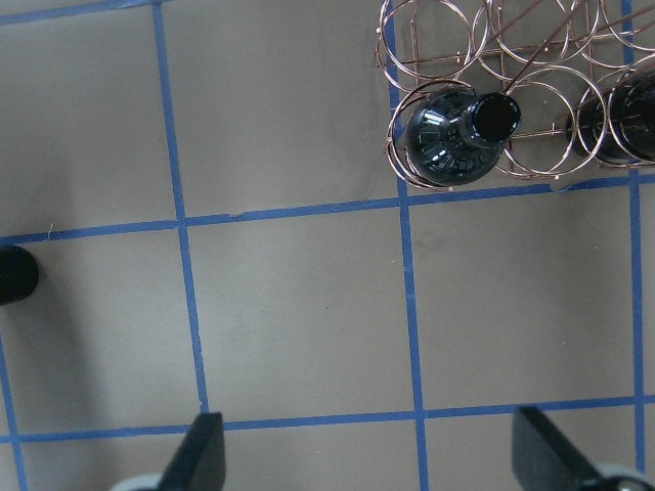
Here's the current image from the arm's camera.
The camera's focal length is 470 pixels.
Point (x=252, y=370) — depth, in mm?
540mm.
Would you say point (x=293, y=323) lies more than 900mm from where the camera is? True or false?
False.
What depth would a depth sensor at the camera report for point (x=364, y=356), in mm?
530mm.
